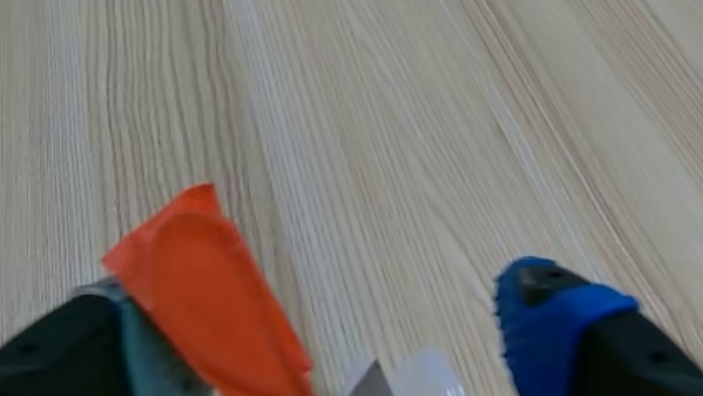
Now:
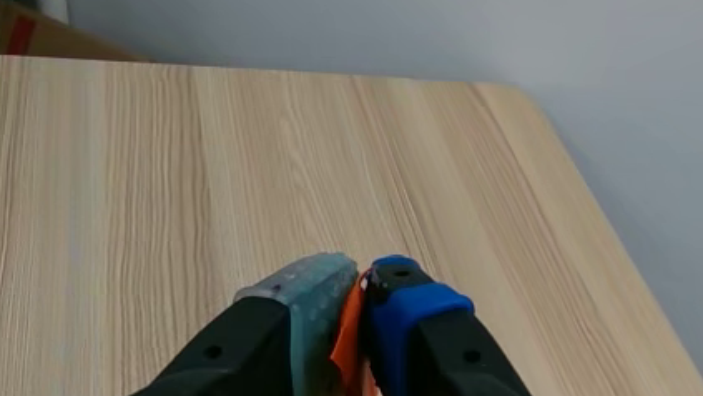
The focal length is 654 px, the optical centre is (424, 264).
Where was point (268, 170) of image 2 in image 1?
out of view
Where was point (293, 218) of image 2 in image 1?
[336, 22]
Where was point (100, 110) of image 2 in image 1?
out of view
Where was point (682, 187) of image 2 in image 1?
out of view
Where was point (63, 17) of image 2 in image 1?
out of view
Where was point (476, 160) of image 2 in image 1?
out of view
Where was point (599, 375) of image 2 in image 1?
out of view
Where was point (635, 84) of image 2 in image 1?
out of view
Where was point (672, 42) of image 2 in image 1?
out of view
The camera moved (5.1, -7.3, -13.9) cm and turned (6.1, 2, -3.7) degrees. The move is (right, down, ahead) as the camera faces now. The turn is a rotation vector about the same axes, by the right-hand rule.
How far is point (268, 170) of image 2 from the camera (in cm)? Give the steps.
Same point in image 1: out of view, so can't triangulate
Estimated depth ~ 58.9 cm
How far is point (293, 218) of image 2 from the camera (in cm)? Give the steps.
Same point in image 1: (336, 22)
Lens distortion: small
Corrected for the turn = (336, 22) rotated by (-6.1, -2, 3.7) degrees = (329, 92)
Disparity in y = 92 - 218 = -126 px
Pixels from centre = 92 - 264 = -172 px
Depth = (focal length * move down - pixels from centre * move ahead) / disparity = (654 * (-7.3) - (-172) * (-13.9)) / (-126) = (-4774.2 - 2390.8) / (-126) = -7165 / (-126) = 56.9 cm
